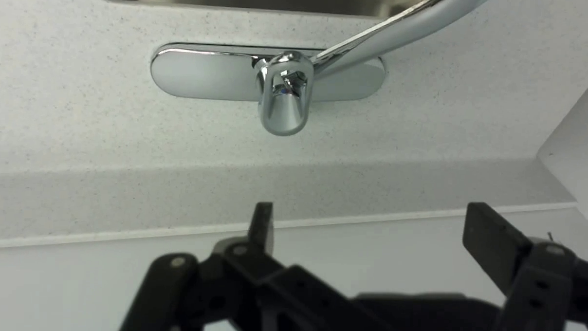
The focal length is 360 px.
Which would the camera see as farther away: the faucet at pixel x=334, y=62 or the point at x=211, y=28? Answer: point at x=211, y=28
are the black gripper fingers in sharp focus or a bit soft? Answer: a bit soft
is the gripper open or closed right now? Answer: open
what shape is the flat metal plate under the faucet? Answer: long with rounded ends
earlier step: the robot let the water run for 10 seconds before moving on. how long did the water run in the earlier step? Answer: the water ran for 10 seconds.
